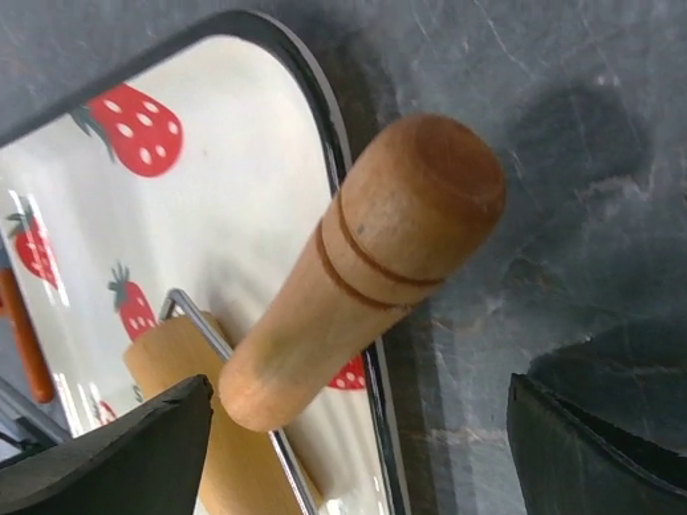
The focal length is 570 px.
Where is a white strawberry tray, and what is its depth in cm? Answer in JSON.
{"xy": [161, 186], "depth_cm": 24.6}
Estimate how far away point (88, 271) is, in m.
0.34
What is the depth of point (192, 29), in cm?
17.4
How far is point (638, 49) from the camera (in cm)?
10.7
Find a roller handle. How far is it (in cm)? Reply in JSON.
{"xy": [414, 211], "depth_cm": 9.9}
